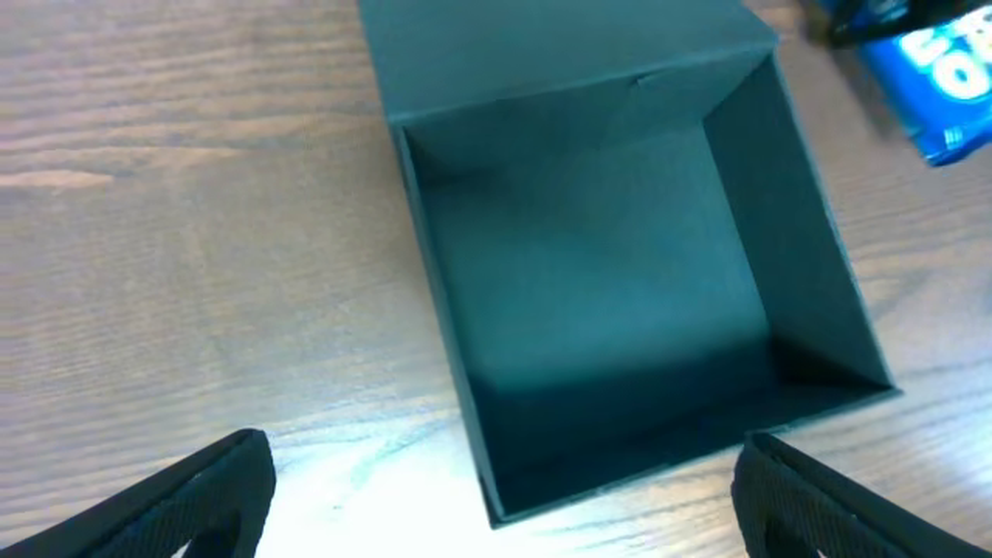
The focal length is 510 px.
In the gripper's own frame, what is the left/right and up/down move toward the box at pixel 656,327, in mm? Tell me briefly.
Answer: Move the gripper 96 millimetres right and 89 millimetres down.
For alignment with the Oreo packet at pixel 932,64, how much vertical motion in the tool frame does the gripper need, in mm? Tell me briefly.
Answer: 56 millimetres up relative to the gripper axis.
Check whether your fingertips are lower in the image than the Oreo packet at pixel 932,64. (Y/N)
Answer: Y.
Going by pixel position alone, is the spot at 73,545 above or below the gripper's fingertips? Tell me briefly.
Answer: The spot at 73,545 appears below the gripper's fingertips in the image.
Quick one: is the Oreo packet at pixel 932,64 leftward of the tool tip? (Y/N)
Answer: N.
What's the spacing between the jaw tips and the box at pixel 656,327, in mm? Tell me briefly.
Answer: approx 232 millimetres
